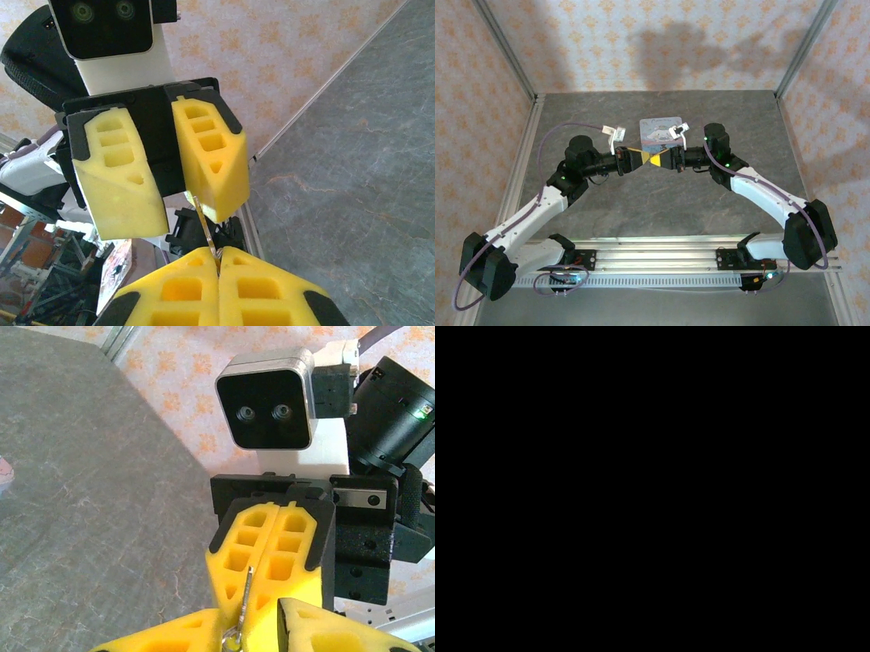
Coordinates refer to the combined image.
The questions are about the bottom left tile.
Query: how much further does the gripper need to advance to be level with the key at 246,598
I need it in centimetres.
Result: 1.4 cm.
